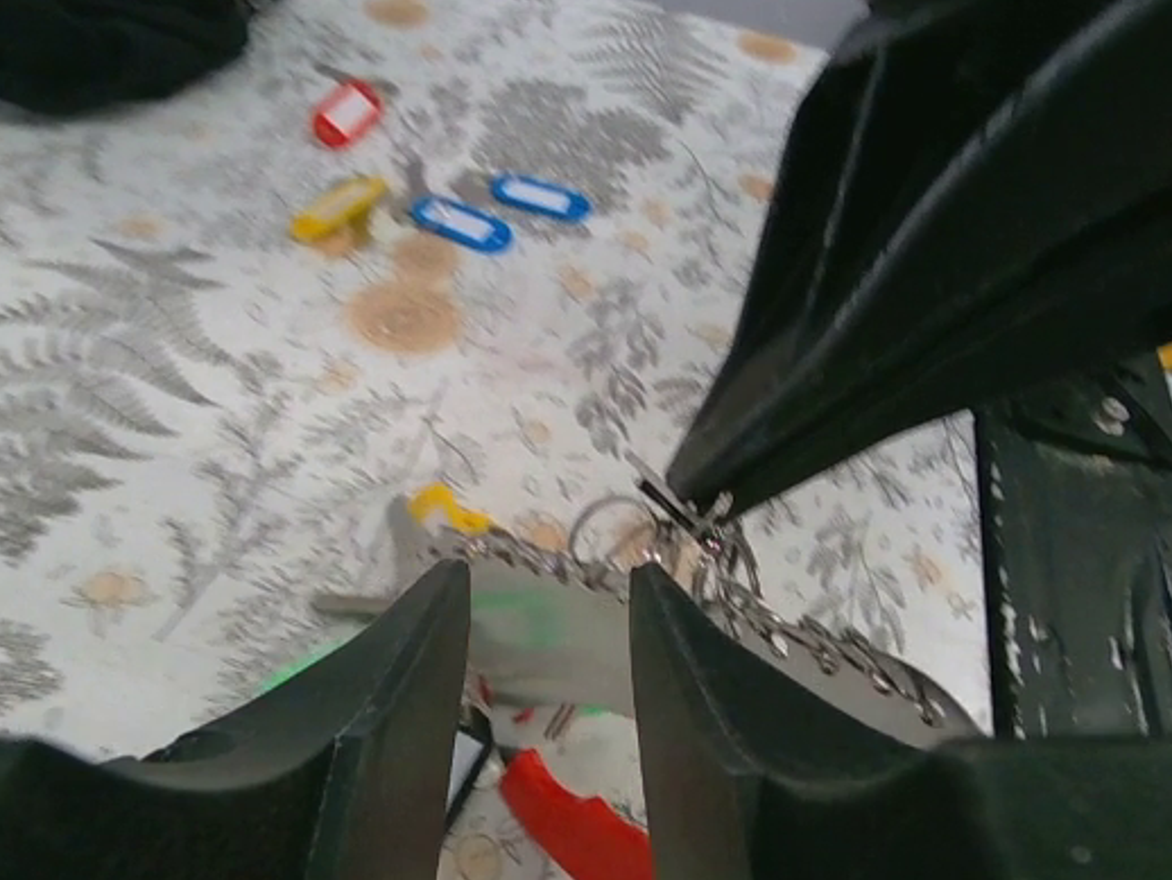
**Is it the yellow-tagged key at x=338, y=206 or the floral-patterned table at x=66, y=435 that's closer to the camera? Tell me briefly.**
The floral-patterned table is closest.

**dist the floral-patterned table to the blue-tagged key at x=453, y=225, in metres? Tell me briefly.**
About 0.180 metres apart.

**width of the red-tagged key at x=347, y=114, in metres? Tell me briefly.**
Somewhere near 0.027 metres.

